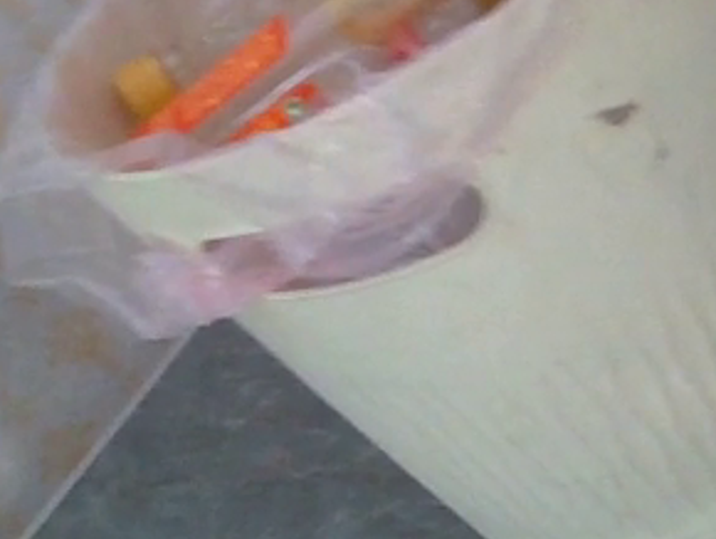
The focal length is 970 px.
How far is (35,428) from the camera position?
0.790 m

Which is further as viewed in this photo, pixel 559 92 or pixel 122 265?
pixel 122 265

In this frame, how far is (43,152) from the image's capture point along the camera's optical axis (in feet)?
1.020

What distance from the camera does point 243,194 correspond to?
250mm

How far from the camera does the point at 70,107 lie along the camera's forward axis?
13.85 inches

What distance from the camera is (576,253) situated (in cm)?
26.6

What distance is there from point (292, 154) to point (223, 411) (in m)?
0.471

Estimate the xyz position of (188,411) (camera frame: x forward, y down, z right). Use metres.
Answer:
(0.707, 0.102, -0.120)

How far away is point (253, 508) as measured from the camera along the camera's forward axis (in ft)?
1.979

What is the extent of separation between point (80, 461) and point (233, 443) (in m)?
0.220

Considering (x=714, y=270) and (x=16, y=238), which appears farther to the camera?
(x=16, y=238)

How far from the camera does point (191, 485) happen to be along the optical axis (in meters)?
0.650

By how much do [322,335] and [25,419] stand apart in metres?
0.548

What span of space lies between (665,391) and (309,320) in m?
0.121

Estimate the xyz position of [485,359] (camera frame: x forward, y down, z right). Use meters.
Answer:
(0.295, 0.028, 0.040)

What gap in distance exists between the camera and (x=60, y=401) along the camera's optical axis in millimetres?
799

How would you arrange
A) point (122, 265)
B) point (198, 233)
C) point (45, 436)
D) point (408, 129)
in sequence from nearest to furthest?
point (408, 129) < point (198, 233) < point (122, 265) < point (45, 436)

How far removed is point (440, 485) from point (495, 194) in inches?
7.07

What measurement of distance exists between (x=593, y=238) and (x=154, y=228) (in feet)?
0.416

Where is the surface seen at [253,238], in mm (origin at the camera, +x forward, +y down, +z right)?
(273, -8, -28)

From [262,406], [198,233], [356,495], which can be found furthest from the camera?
[262,406]

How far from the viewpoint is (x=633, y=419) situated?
0.320 m

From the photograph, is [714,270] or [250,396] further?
[250,396]
